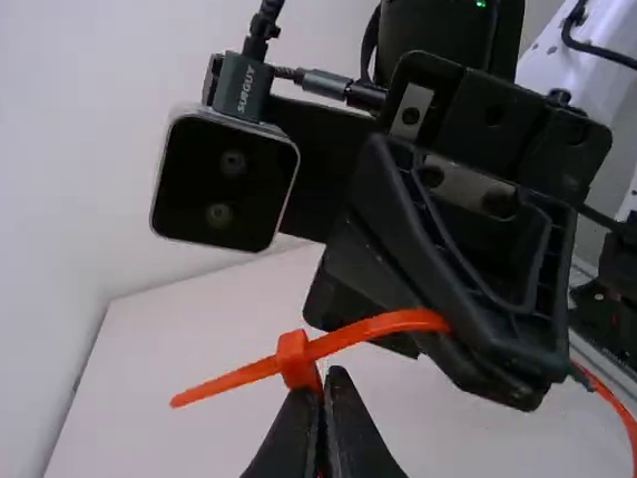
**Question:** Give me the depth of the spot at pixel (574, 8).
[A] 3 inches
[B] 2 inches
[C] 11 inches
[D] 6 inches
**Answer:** [C] 11 inches

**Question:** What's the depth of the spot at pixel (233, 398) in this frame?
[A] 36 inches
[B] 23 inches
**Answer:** [B] 23 inches

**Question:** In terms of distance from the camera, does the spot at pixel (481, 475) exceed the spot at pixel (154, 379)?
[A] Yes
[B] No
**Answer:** [B] No

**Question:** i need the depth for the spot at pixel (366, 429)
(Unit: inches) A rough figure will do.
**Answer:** 3 inches

